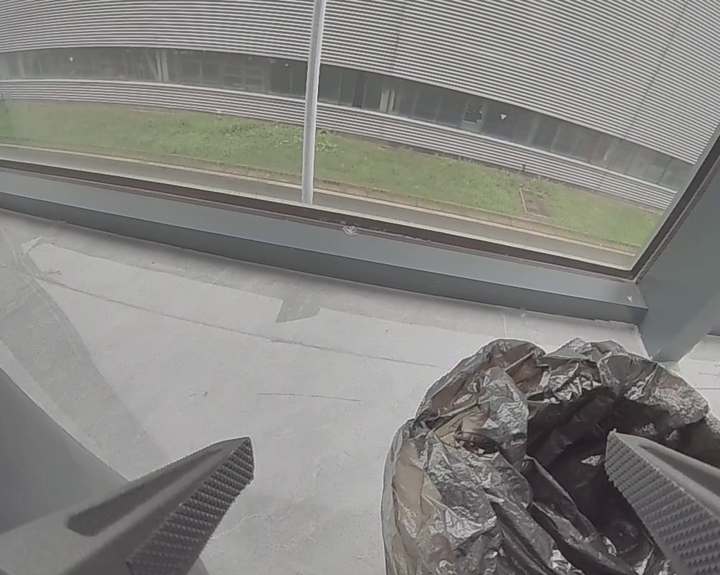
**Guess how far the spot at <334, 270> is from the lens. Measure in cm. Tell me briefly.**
In this image, the depth of the spot at <334, 270> is roughly 53.7 cm.

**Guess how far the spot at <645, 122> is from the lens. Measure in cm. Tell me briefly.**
In this image, the depth of the spot at <645, 122> is roughly 38.0 cm.

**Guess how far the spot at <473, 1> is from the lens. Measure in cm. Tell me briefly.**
In this image, the depth of the spot at <473, 1> is roughly 33.6 cm.

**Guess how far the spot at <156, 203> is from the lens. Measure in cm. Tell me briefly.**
In this image, the depth of the spot at <156, 203> is roughly 55.5 cm.

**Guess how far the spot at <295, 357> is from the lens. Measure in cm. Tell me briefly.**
In this image, the depth of the spot at <295, 357> is roughly 45.8 cm.

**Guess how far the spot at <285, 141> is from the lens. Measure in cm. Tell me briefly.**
In this image, the depth of the spot at <285, 141> is roughly 50.6 cm.

